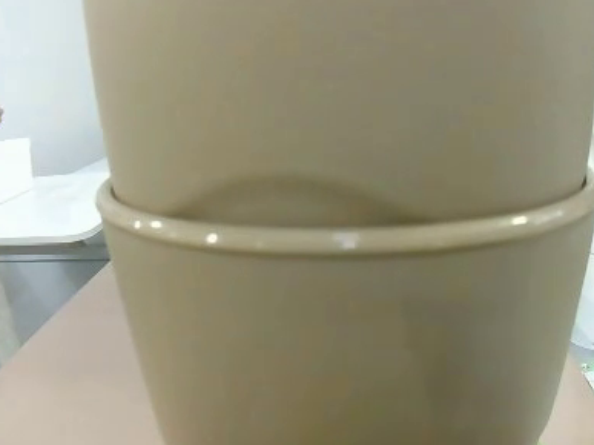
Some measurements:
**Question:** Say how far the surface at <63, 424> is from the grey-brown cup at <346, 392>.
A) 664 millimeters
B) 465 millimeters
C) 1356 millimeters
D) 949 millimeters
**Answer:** B

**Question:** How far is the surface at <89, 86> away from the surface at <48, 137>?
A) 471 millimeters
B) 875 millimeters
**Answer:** A

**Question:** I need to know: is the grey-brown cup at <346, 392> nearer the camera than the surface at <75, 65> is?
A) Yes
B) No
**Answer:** A

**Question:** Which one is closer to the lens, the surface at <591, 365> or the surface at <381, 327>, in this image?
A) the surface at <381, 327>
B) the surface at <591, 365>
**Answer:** A

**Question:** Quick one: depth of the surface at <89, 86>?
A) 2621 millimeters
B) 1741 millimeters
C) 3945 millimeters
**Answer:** A

